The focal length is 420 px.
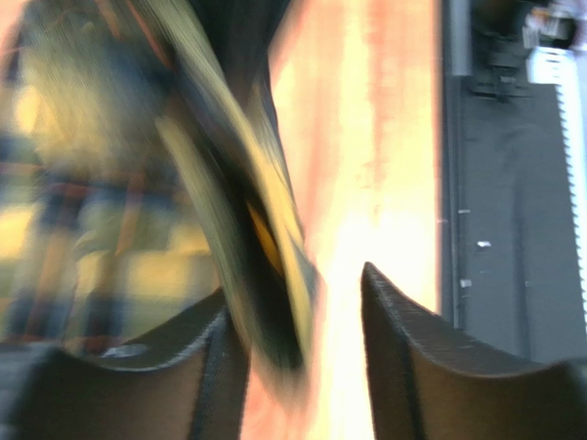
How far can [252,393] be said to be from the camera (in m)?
0.370

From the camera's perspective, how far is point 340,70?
467 millimetres

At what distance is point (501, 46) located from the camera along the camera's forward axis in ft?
1.513

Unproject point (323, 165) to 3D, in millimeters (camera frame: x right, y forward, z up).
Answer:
(32, 434, 56)

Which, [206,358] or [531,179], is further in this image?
[531,179]

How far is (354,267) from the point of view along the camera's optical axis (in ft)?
1.321

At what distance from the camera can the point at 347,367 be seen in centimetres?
37.6

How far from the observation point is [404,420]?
0.077 meters

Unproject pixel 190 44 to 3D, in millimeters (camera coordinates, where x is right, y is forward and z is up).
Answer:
(-28, 115, 48)

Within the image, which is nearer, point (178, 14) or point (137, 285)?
point (178, 14)

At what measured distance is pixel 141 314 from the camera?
1.212ft

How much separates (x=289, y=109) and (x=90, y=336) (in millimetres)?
288

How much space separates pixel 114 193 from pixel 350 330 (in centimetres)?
24.9

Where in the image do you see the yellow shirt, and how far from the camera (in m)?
(114, 207), 0.386 m

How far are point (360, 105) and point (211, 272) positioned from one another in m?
0.237

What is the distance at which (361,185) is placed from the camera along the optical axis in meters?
0.427

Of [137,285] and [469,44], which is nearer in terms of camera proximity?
[137,285]

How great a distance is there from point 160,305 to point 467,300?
28.0 cm
